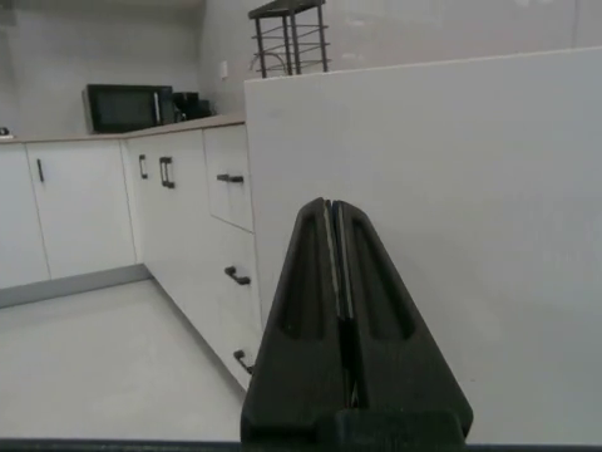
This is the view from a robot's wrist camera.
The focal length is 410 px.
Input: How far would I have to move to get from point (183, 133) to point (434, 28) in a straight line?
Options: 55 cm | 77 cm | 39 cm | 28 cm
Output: 77 cm
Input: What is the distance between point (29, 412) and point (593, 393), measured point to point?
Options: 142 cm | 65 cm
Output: 142 cm
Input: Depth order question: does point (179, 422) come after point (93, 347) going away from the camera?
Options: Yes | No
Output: No
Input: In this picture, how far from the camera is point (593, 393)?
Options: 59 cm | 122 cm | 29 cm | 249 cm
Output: 29 cm
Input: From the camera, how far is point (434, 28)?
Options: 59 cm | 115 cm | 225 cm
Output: 115 cm
